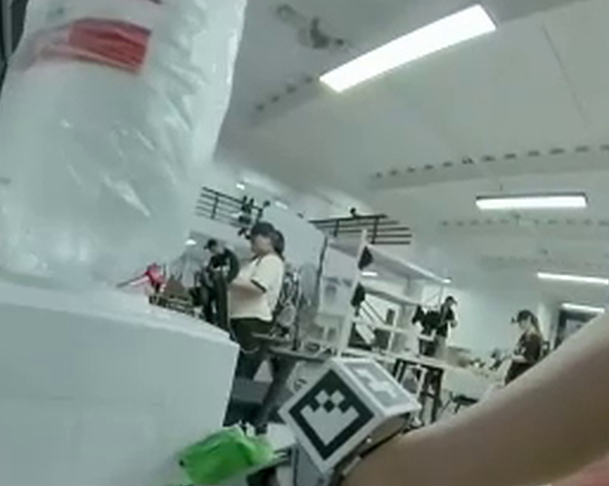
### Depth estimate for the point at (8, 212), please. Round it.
I'd say 23 cm.

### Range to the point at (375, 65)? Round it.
About 243 cm from the camera.

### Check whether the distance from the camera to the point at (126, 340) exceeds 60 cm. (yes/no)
no

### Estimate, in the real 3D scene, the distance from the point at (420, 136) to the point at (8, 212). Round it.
Roughly 413 cm.

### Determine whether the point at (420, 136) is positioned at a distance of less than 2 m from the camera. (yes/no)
no

